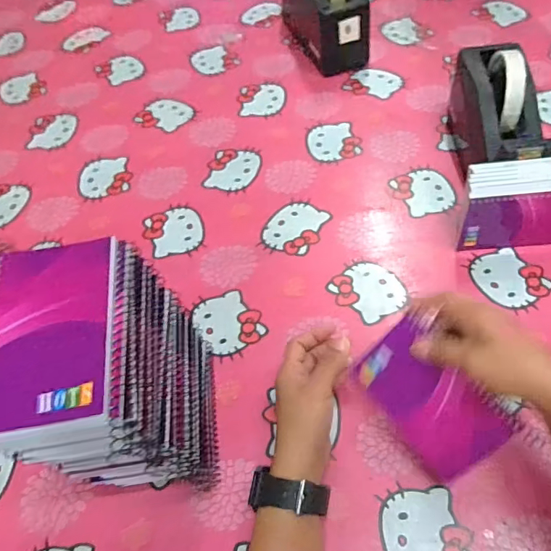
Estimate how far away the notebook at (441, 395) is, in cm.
39.9
